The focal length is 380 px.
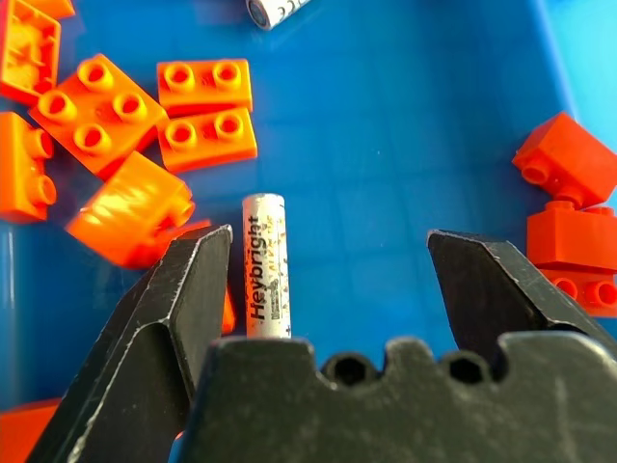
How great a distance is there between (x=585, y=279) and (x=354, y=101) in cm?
9.8

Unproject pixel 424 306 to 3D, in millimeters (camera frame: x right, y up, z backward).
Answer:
(40, -25, -127)

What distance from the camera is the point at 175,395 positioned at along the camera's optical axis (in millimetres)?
67

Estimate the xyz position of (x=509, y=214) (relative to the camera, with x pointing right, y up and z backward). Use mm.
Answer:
(74, 6, -136)

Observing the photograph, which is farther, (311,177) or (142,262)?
(311,177)

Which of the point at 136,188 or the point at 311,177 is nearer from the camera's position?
the point at 136,188

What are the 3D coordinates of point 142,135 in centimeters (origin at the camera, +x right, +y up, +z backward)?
(-5.1, 3.0, -11.9)

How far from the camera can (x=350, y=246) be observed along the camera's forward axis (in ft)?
0.423

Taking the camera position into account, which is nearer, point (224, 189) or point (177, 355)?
point (177, 355)

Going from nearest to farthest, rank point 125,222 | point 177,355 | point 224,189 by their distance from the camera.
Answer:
point 177,355 → point 125,222 → point 224,189

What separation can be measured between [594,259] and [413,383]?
103 mm

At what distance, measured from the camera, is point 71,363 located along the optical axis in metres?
0.112

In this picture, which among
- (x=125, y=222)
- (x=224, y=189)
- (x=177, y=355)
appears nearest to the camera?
(x=177, y=355)

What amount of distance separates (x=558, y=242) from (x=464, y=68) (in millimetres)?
76

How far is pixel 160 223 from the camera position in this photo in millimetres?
111

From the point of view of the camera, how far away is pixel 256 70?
0.140 m

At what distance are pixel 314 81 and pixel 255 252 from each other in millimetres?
71

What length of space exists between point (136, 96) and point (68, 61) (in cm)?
3.7

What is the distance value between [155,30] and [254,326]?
112mm

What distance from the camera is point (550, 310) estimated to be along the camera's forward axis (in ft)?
0.206

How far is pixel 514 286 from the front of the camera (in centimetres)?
6.8

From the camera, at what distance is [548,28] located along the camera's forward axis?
0.149 m

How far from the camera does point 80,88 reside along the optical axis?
0.119 meters
